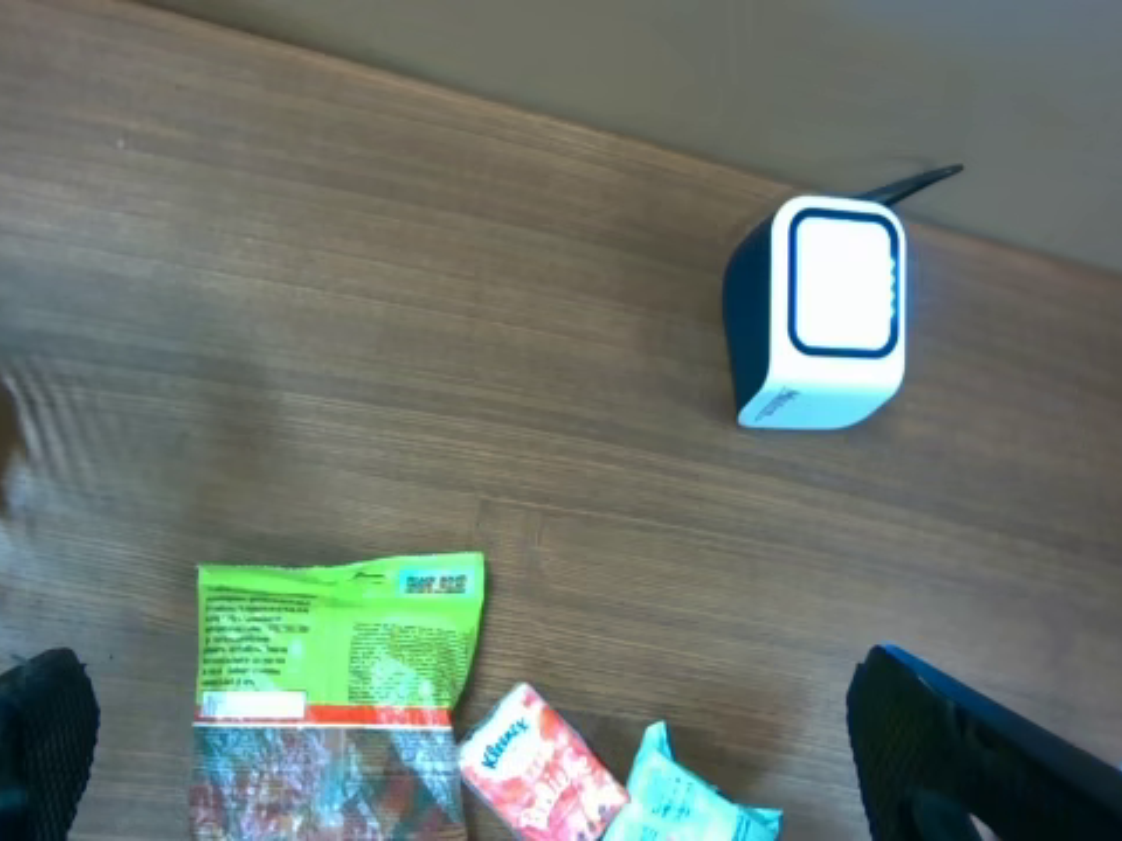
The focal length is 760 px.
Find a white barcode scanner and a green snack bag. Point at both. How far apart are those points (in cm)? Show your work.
White barcode scanner: at (814, 276), depth ≈ 42.9 cm
Green snack bag: at (337, 643), depth ≈ 36.3 cm
Offset across the image ≈ 32.0 cm
Depth offset = 42.9 - 36.3 = 6.6 cm
Total distance = √(offset across the image² + depth offset²) = √(32.0² + 6.6²) = 32.7 cm
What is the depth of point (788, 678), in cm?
42.8
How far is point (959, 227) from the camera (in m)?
0.570
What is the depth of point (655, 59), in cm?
47.8
